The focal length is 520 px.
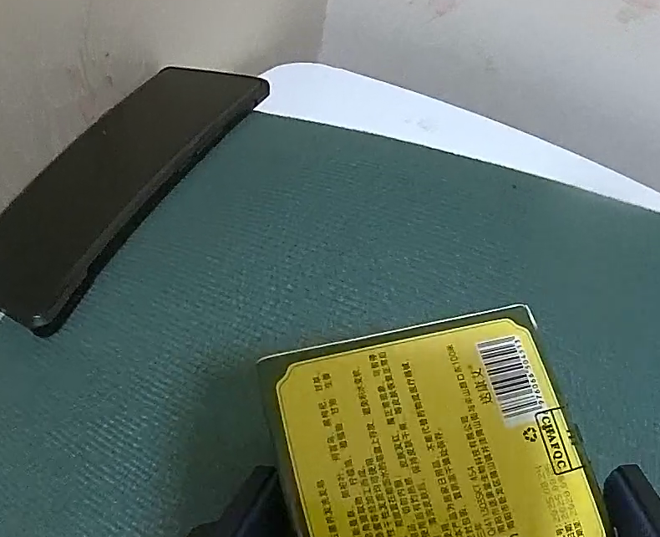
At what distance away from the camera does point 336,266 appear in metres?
0.16

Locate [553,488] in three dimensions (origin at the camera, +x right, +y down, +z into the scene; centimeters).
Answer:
(4.1, 4.2, 8.5)

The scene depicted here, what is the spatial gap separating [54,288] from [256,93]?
12.8cm

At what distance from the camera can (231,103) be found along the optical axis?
226mm

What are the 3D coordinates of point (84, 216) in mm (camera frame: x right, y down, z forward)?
(-92, -21, 179)

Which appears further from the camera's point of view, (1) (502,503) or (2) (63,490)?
(2) (63,490)

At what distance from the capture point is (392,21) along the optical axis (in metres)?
0.40

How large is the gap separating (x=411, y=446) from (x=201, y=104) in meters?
0.19

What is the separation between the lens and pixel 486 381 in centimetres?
9.9

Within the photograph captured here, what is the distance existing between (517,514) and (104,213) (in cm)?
16.5

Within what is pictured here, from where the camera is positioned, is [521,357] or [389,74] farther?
[389,74]

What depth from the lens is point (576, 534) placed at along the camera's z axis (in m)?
0.08

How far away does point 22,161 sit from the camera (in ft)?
0.66

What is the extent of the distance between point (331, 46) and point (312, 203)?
308 mm

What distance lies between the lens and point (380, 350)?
10.6cm

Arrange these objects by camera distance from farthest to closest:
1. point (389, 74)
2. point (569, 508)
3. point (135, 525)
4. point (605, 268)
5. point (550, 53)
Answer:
1. point (389, 74)
2. point (550, 53)
3. point (605, 268)
4. point (135, 525)
5. point (569, 508)

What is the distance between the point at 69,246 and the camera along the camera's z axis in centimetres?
16.9

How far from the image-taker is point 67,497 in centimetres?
11.8

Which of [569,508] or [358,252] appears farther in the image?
[358,252]

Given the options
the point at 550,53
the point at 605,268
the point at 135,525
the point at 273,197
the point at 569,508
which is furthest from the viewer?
the point at 550,53

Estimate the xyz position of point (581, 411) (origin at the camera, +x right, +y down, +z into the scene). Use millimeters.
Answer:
(68, 38, 126)

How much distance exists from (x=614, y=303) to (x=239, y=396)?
11.6 cm

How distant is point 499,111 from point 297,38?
178 millimetres
